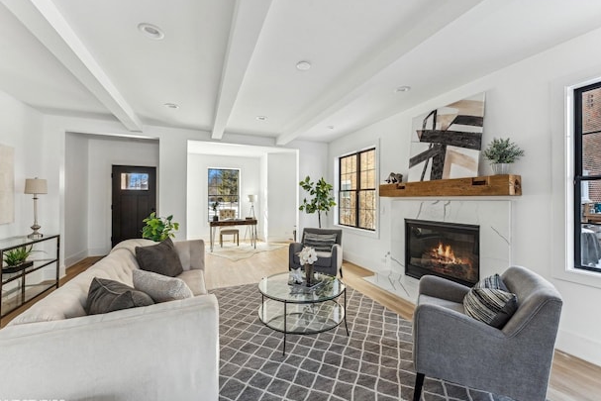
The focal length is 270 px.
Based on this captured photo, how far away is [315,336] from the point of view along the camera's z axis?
2.55 metres

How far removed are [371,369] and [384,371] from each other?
0.09 m

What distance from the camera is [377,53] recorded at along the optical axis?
99.2 inches

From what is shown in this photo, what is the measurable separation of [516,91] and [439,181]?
3.76ft

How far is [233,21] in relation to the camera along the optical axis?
1959 mm

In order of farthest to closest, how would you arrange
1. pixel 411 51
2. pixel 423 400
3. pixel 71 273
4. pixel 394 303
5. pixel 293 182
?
pixel 293 182
pixel 71 273
pixel 394 303
pixel 411 51
pixel 423 400

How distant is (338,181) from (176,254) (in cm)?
393

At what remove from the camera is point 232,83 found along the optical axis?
2.85 m

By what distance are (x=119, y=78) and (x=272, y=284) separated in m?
2.91

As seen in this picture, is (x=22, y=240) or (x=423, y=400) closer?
(x=423, y=400)

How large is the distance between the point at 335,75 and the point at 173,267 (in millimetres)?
2783

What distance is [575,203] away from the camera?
232cm

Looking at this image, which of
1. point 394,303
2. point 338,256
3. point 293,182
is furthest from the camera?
point 293,182

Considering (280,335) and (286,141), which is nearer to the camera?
(280,335)

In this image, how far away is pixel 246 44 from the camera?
7.01 ft

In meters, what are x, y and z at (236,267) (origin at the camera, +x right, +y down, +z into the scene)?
(-1.23, 1.28, 5.10)

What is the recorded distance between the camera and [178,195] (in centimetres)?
514

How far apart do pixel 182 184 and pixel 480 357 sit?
5036 millimetres

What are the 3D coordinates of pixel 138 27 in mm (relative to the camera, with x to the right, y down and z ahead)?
(-1306, -1393, 2151)

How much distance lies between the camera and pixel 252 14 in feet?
5.83

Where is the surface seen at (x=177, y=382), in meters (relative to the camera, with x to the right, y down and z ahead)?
(-0.63, 0.93, 1.36)

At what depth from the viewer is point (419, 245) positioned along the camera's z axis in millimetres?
3805
